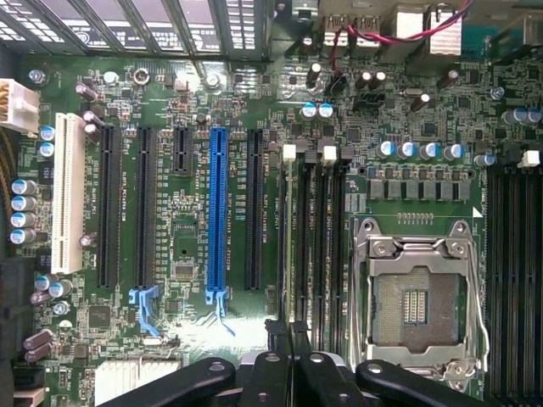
<question>How far would I have to move to get from the point at [300, 30] to the processor socket at pixel [417, 292] in a straight line? Give it in centimetres.</question>
<answer>16.5</answer>
<question>How far would I have to move to get from the thin ram at pixel [282, 245] to the point at [514, 22] in a straight line? Give it in centimetres.</question>
<answer>17.8</answer>
<question>How far would I have to move to get from the point at [219, 250] to the point at [192, 208] in a straight line? Give it in centimetres.</question>
<answer>3.0</answer>
<question>How far would I have to move to get from the point at [304, 318] to the point at [183, 305] in a straight line? Give it in centimetres.</question>
<answer>7.0</answer>
<question>The point at [304, 318] — depth? Give it in centimetres.</question>
<answer>19.3</answer>
<question>Camera-to-point at [514, 22] range? Give it in centimetres.</question>
<answer>18.2</answer>
